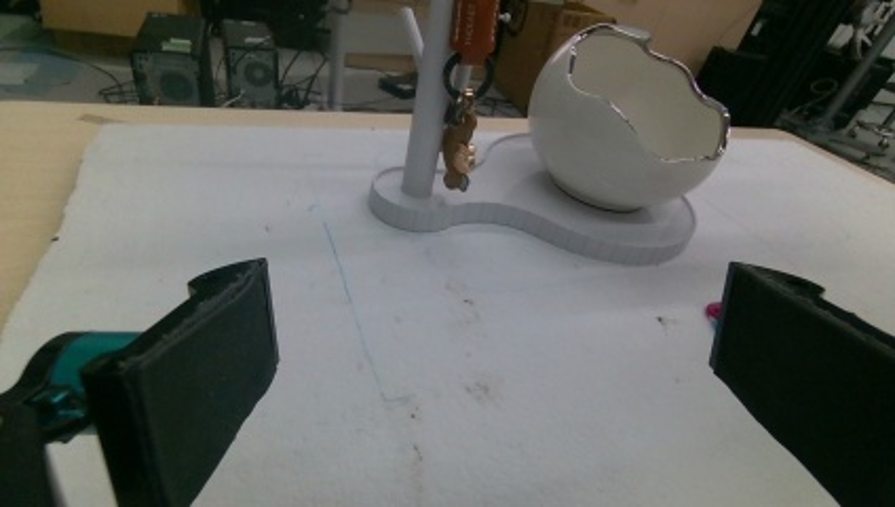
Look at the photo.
Q1. If only the left half of the picture were kept, would the white bowl @ (630, 127) be cropped out?
A1. yes

Q2. Which side edge of the image, right or left, would the white bowl @ (630, 127) reach first if pushed sideways along the shortest route out?
A2. right

